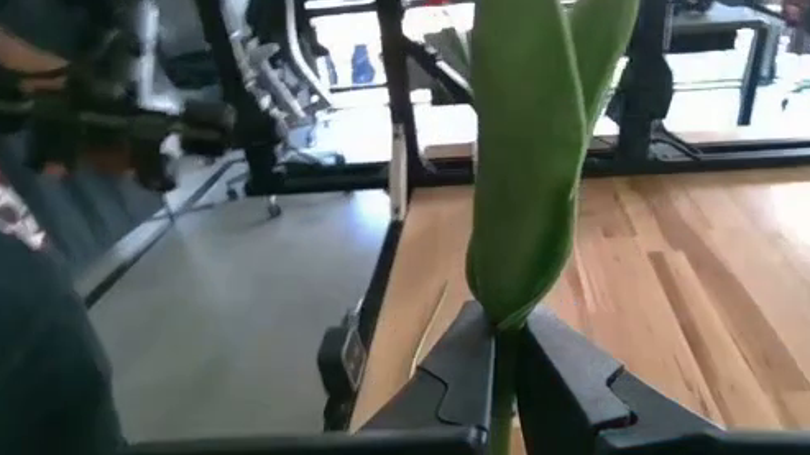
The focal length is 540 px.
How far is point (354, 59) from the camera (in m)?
3.401
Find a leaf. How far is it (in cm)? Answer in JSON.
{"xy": [523, 59], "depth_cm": 8.6}
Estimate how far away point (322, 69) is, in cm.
300.7
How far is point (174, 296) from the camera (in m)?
2.193
